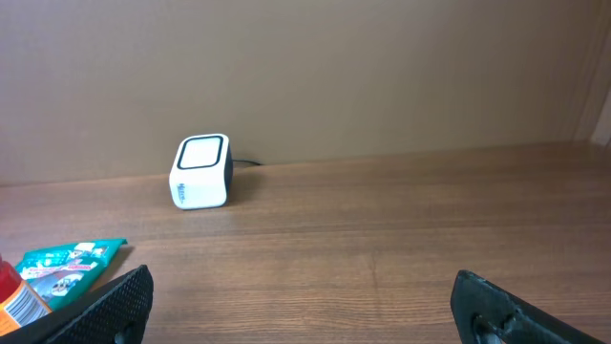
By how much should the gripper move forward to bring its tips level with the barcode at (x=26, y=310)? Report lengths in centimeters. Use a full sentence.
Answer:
Along the gripper's pointing direction, the barcode at (x=26, y=310) lies ahead of the fingertips by 8 centimeters.
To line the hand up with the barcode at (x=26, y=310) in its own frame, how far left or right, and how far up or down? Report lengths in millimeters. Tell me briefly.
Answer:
Shift 190 millimeters left and 103 millimeters down.
